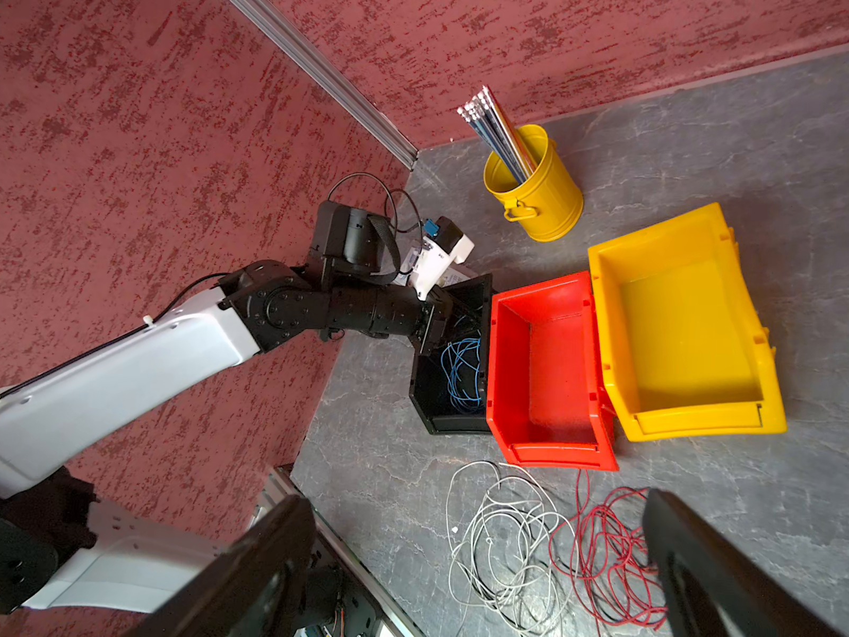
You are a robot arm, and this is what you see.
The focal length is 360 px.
How far is the rigid red bin at (548, 403) from my fingertips? [mm] Tell me briefly.
Measured at the fingertips, my distance to the rigid red bin at (548, 403) is 352 millimeters.

How far is the yellow bin at (544, 204) from my fingertips? [mm] Tell me briefly.
Measured at the fingertips, my distance to the yellow bin at (544, 204) is 411 millimeters.

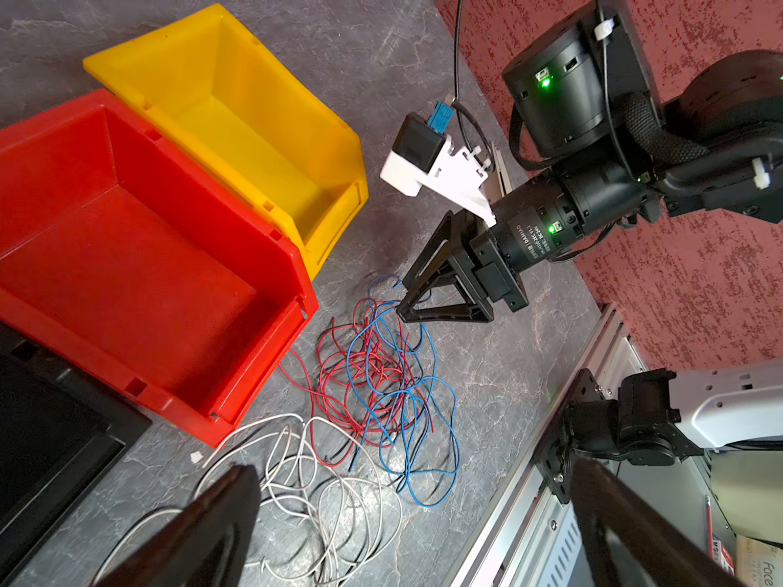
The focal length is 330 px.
How far is the yellow plastic bin at (198, 76) from my fingertips? [mm] Tell me briefly.
Measured at the fingertips, my distance to the yellow plastic bin at (198, 76) is 339 millimeters.

How far is the red plastic bin at (107, 249) from my fingertips? [mm] Tell me briefly.
Measured at the fingertips, my distance to the red plastic bin at (107, 249) is 270 millimeters.

